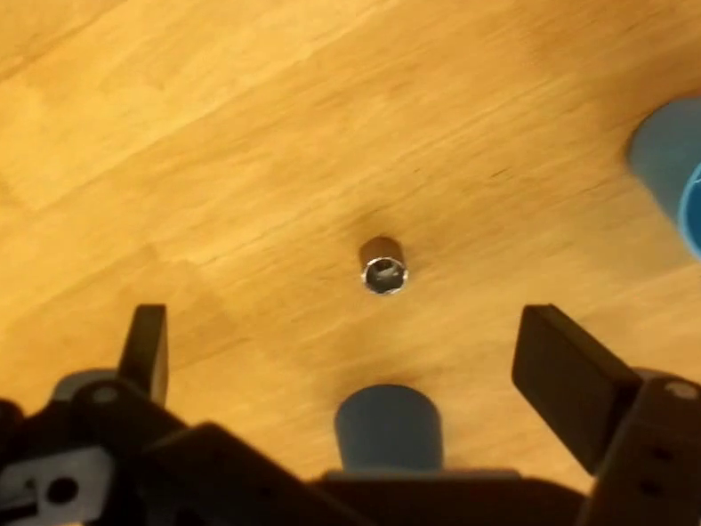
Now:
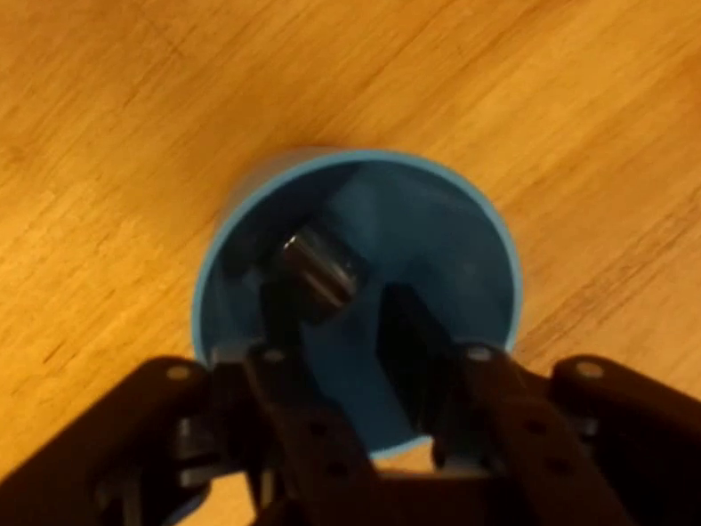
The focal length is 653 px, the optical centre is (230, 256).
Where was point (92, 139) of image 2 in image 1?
[592, 48]
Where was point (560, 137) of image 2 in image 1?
out of view
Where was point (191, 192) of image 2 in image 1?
[634, 97]
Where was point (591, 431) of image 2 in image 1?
on the gripper
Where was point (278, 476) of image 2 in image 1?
on the gripper
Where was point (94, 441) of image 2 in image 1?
on the gripper
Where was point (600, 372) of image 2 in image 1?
on the gripper
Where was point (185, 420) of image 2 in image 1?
on the gripper
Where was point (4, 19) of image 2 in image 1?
out of view
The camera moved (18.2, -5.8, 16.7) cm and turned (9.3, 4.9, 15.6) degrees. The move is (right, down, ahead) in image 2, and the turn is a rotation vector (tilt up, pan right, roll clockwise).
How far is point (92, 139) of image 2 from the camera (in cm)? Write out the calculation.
Match in image 1: (592, 48)
Lens distortion: small
Corrected for the turn = (592, 48) rotated by (-9.3, -4.9, -15.6) degrees = (459, 90)
Parallax in x = 459 − 92 = 367 px
Pixels from centre = 459 − 230 = 229 px
Depth = (focal length × move right − pixels from centre × move ahead) / parallax = (653 × 18.2 − 229 × 16.7) / 367 = (11884.6 − 3824.3) / 367 = 8060.3 / 367 = 22.0 cm
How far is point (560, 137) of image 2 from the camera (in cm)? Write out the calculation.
Match in image 1: out of view, so can't triangulate
Depth by eye ≈ 22.5 cm
